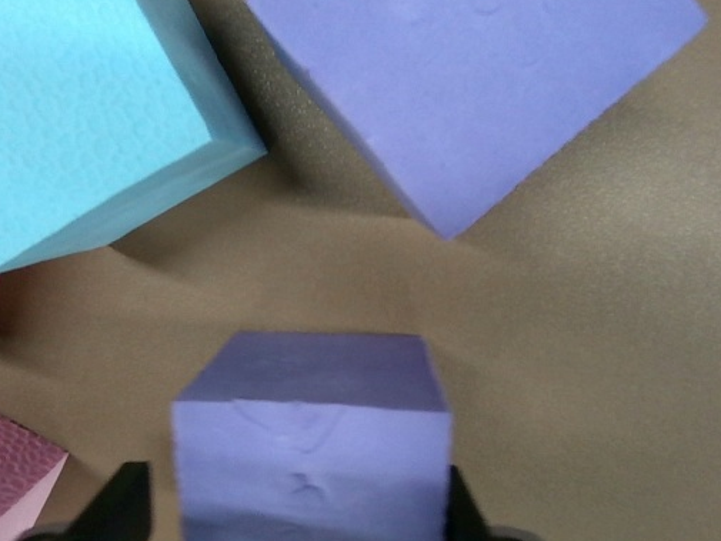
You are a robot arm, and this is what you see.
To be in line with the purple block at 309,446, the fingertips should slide 7 mm right.
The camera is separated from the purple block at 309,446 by 119 mm.
